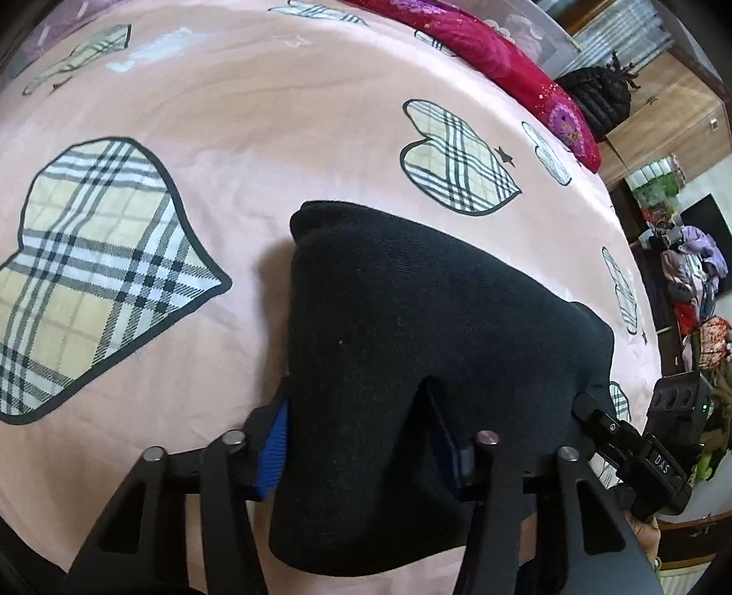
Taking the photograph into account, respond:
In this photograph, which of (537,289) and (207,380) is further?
(537,289)

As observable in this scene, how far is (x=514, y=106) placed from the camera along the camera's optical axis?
54.6 cm

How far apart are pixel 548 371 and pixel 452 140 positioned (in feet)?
0.91

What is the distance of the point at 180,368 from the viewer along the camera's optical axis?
0.10 meters

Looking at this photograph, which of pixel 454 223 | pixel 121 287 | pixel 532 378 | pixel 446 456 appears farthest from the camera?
pixel 454 223

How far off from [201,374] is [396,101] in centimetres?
33.3

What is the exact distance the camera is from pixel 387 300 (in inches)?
4.37

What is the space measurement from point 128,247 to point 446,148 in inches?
12.04

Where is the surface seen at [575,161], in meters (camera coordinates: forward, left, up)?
(0.670, -0.677, 0.448)

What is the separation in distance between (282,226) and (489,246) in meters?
0.18

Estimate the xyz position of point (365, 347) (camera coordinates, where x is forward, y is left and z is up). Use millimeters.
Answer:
(105, 0, -19)

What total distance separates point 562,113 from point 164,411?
3.509 ft

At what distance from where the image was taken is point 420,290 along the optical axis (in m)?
0.12

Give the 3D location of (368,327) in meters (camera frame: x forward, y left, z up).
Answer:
(0.107, -0.001, -0.011)

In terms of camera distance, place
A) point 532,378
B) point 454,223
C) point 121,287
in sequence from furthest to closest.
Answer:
1. point 454,223
2. point 532,378
3. point 121,287

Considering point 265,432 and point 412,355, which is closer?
point 265,432

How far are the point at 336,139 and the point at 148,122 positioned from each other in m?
0.16

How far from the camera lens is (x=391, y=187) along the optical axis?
8.38 inches

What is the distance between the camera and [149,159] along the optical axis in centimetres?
13.5

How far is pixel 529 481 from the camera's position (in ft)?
0.20

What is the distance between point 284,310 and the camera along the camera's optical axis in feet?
0.46

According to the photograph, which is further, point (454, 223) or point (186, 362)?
point (454, 223)

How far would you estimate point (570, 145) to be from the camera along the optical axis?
2.208 feet
